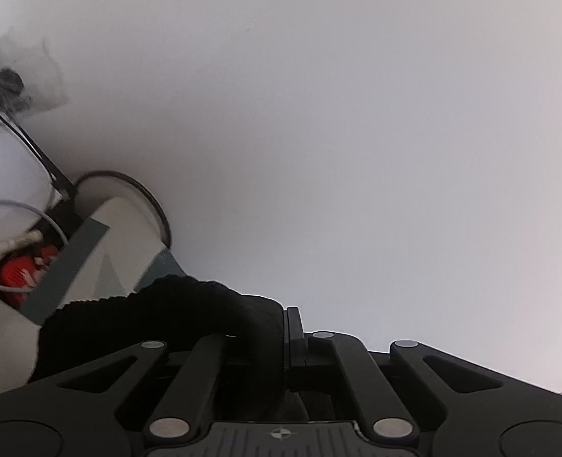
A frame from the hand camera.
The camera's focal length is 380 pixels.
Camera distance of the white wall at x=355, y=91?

~34.0 cm

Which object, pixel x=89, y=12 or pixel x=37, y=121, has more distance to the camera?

Pixel x=37, y=121

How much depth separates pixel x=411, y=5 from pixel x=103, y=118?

~5.2 cm

